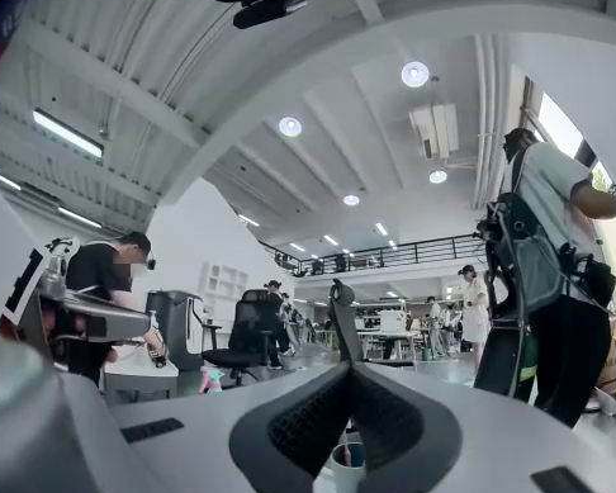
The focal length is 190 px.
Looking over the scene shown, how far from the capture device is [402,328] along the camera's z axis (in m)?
1.722

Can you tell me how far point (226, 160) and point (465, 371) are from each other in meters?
8.531

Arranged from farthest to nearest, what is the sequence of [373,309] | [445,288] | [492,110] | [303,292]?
[303,292]
[373,309]
[445,288]
[492,110]

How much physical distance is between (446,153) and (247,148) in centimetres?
596.4

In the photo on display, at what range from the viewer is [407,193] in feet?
20.780

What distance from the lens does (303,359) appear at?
12.878ft

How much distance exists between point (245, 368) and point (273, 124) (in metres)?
6.003

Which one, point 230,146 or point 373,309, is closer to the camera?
point 230,146

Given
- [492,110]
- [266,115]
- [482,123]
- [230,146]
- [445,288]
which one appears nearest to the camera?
[266,115]

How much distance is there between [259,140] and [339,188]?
3365 mm

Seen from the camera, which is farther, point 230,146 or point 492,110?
point 492,110

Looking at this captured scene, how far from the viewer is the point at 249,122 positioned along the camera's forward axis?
5.103ft

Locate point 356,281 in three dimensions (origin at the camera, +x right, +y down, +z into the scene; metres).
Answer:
(1.730, 1.273, 6.610)

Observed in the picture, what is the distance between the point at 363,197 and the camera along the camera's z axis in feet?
23.867

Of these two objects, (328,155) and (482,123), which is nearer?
(482,123)

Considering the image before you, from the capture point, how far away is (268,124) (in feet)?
17.419

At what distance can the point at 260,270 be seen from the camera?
16.498ft

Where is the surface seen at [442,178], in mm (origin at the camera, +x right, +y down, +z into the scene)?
(3765, -2110, 4529)

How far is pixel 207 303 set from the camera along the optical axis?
3670 millimetres

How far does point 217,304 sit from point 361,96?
19.424 ft

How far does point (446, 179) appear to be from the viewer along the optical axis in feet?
16.745

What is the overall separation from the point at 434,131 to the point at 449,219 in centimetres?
308.6

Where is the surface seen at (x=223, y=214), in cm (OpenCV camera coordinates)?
(-194.9, -73.9, 442.5)
